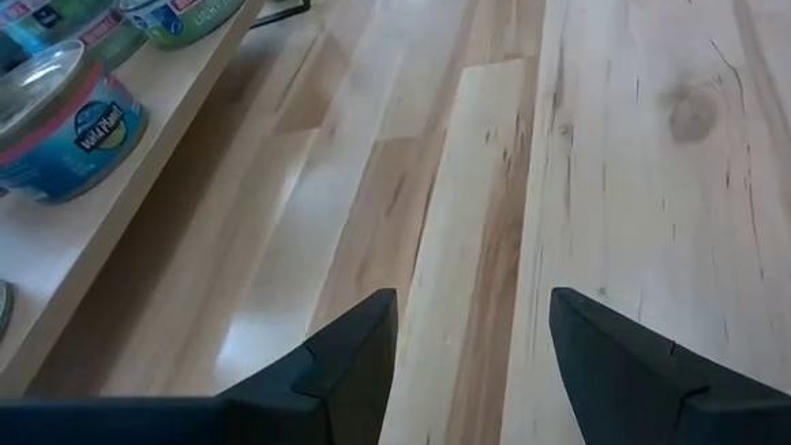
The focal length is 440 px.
The camera's distance to the blue-and-pink salmon tin at (74, 119) comes out to 217 mm.
The lateral and vertical move bringing the gripper in line with the blue-and-pink salmon tin at (74, 119) is 192 mm to the left and 35 mm up.
